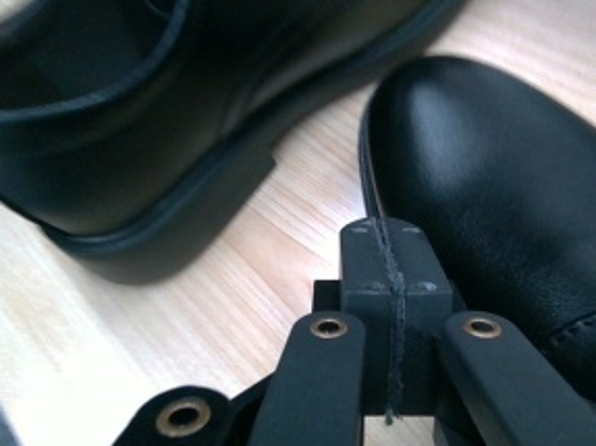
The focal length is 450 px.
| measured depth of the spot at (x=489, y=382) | 5.7 cm |
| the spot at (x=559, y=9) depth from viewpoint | 20.9 cm |
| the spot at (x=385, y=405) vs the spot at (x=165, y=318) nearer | the spot at (x=385, y=405) |
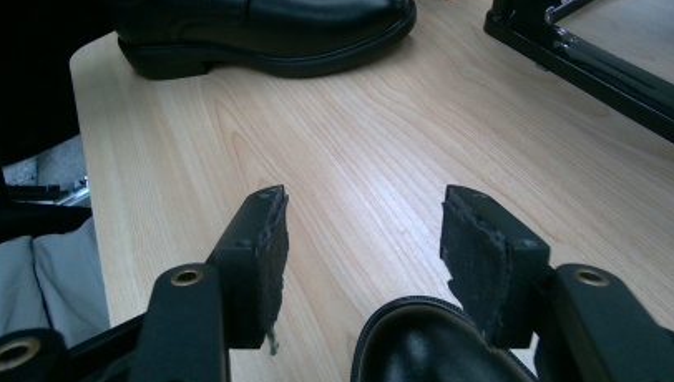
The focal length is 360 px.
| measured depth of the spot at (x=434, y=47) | 30.9 cm |
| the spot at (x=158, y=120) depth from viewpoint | 32.5 cm |
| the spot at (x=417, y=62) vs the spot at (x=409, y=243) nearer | the spot at (x=409, y=243) |
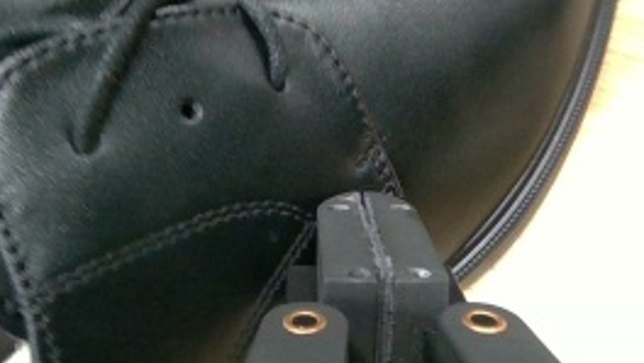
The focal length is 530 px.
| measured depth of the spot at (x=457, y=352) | 6.5 cm |
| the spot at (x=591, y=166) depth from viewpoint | 15.0 cm |
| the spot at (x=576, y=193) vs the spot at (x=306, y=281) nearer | the spot at (x=306, y=281) |
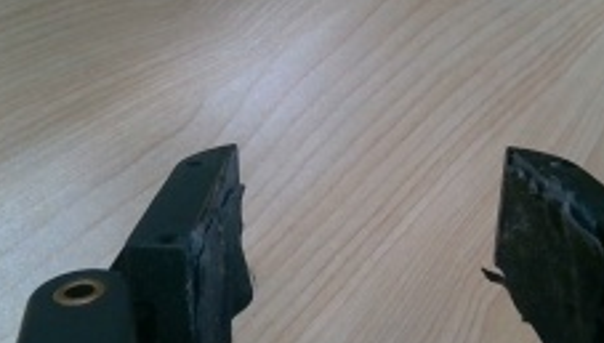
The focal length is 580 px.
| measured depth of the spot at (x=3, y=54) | 17.6 cm |
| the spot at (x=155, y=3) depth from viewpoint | 20.3 cm |
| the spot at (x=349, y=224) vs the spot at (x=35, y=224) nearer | the spot at (x=35, y=224) |
